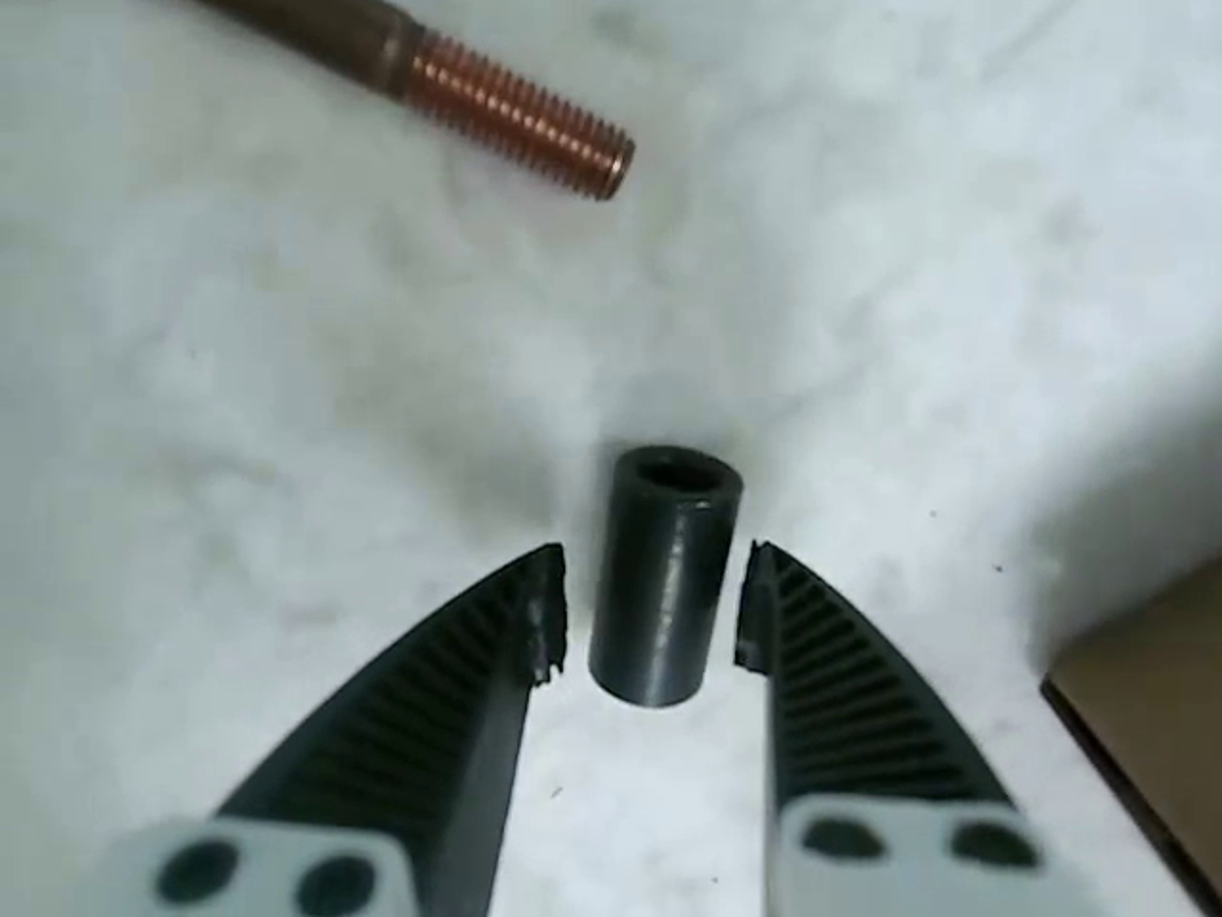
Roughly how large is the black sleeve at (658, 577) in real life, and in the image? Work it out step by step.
Physical size ≈ 3.9 cm
Edges: (634, 703), (683, 448)
Apparent size = √((683 − 634)² + (703 − 448)²) = 260 px
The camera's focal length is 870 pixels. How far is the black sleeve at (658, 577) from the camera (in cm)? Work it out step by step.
Depth = focal length × physical size ÷ apparent size = 870 × 3.9 ÷ 260 = 13.1 cm
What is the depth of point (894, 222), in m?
0.117
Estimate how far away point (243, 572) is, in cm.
13.6
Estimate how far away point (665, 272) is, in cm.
11.7
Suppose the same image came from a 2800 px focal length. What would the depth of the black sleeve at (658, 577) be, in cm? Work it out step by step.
Depth = focal length × physical size ÷ apparent size = 2800 × 3.9 ÷ 260 = 42.0 cm
